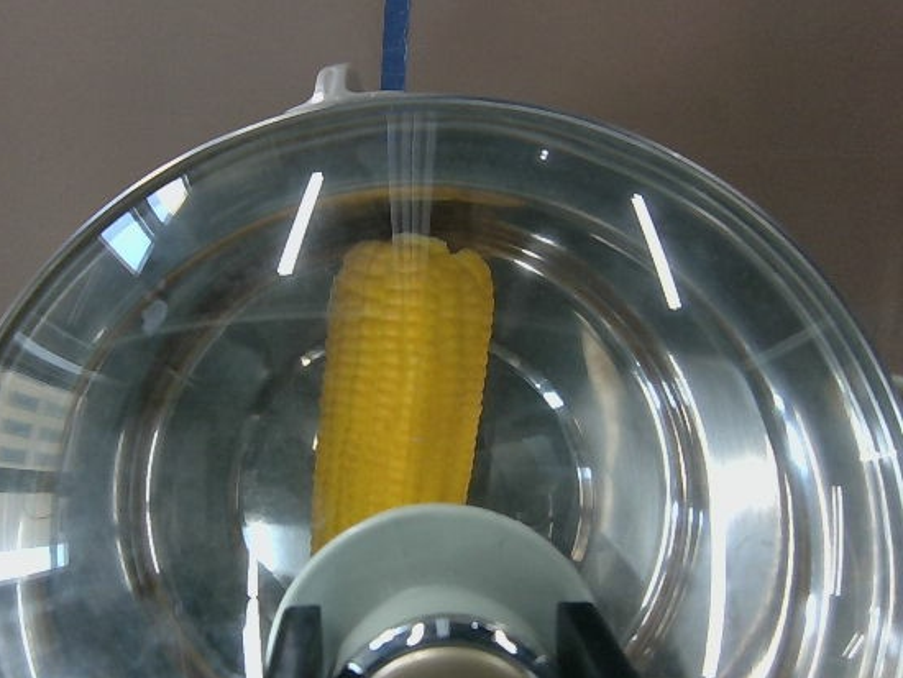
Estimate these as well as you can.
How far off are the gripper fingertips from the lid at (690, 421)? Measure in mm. Approx. 128 mm
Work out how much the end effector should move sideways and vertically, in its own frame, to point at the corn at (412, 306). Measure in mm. 3 mm to the left, 70 mm up
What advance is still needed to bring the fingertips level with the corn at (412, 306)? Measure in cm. Approx. 6.6 cm
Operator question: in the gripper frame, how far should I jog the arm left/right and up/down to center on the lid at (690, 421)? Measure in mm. 87 mm to the right, 32 mm up
